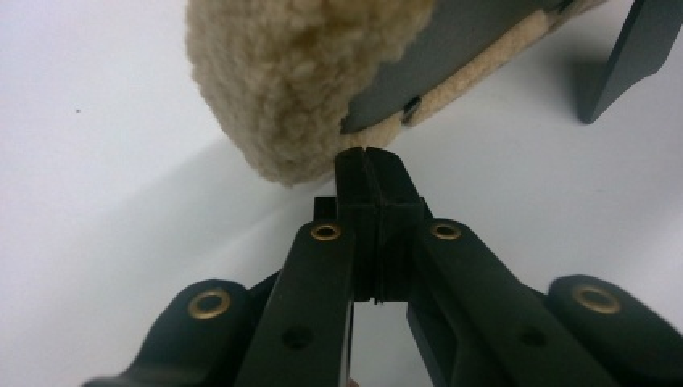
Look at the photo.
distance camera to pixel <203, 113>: 5.7 inches.
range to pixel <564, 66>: 6.1 inches.
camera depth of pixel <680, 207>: 5.1 inches.
